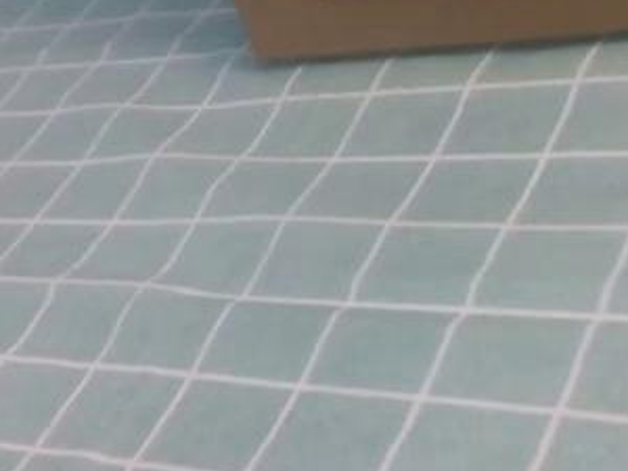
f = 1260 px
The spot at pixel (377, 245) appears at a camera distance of 47 cm.
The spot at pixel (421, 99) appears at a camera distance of 53 cm.
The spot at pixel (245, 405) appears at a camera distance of 43 cm.
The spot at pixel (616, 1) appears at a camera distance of 49 cm.
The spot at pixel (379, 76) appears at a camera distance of 56 cm.
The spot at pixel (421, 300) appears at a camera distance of 43 cm.
